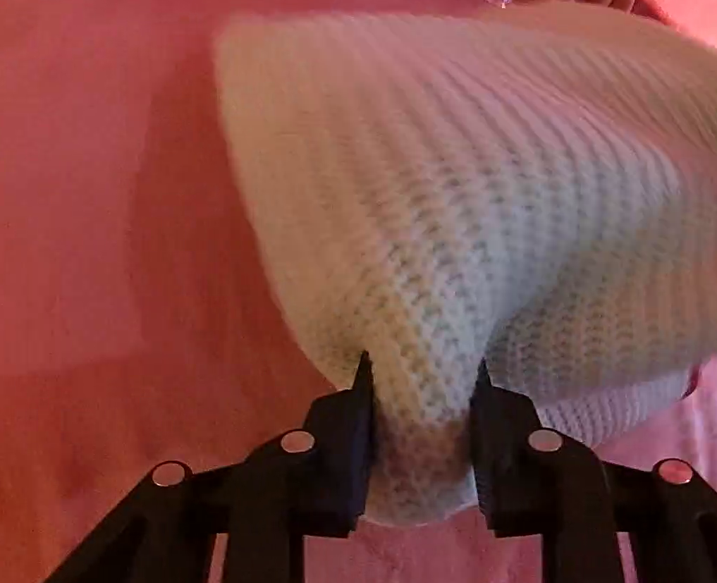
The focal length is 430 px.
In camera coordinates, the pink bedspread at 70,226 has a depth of 0.170 metres.
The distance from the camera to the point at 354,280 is 0.102 metres.
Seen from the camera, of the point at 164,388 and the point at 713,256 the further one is the point at 164,388.
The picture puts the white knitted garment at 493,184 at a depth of 0.096 metres.
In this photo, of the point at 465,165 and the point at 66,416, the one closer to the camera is the point at 465,165.
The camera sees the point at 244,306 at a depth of 0.180 metres.
